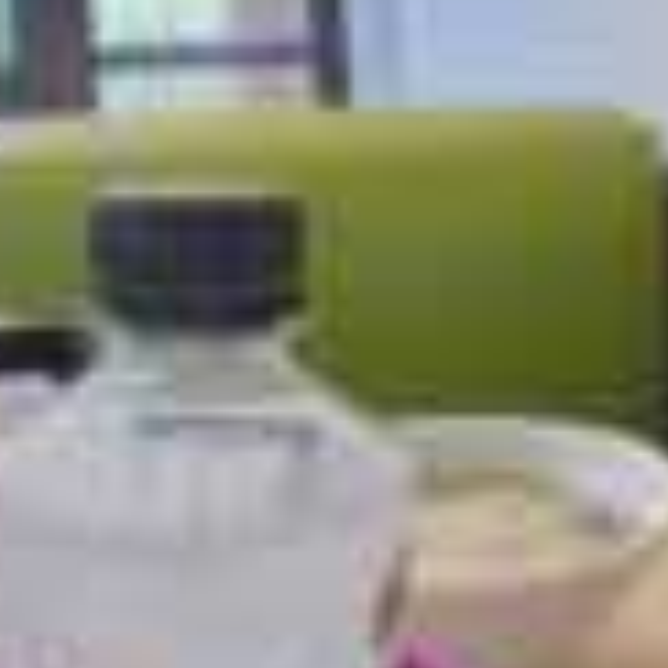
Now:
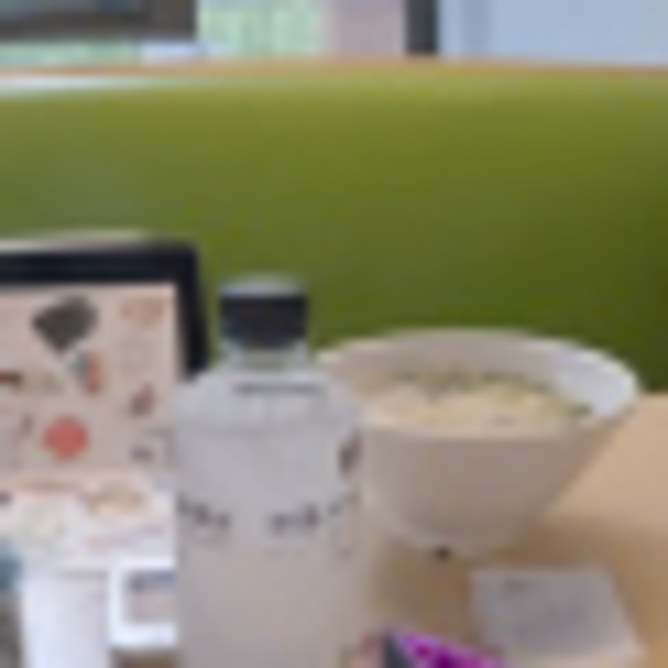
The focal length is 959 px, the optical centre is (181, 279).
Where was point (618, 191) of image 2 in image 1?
[568, 243]
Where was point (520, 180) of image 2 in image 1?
[458, 237]
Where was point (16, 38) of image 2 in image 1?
out of view
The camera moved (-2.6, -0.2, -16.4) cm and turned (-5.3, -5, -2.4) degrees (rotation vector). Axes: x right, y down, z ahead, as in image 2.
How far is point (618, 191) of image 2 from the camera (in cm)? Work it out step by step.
Match in image 1: (568, 243)
Lens distortion: too large to triangulate
Estimated depth ≈ 129.4 cm
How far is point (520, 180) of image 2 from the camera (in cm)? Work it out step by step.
Match in image 1: (458, 237)
Lens distortion: too large to triangulate
Estimated depth ≈ 128.4 cm
